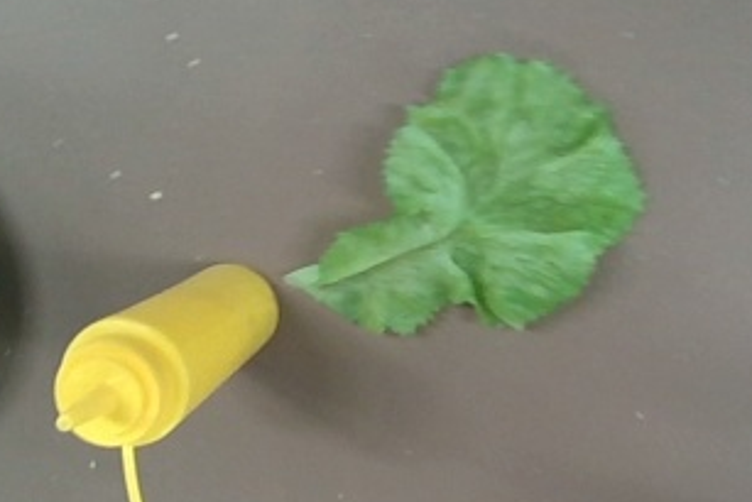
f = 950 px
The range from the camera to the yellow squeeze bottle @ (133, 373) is 324mm.
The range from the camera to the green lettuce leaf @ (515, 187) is 442mm.
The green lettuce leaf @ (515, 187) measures 107mm across.
